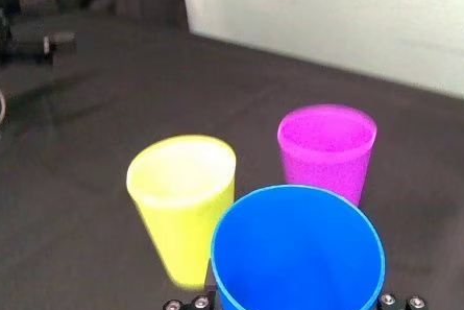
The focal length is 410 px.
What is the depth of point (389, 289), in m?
0.262
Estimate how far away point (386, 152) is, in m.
0.387
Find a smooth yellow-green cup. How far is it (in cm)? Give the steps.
Position in the image: (180, 180)
Edge pixels: (157, 251), (197, 135)
Apparent size = sqrt((197 - 157)^2 + (251 - 135)^2) = 123 px
Actual size ≈ 7.6 cm
Depth = focal length * actual size / apparent size = 410 * 7.6 / 123 = 25.3 cm
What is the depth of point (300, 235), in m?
0.175
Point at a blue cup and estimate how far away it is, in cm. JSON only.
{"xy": [298, 262], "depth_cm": 18.0}
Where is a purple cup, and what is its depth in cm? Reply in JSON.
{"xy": [326, 140], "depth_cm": 30.5}
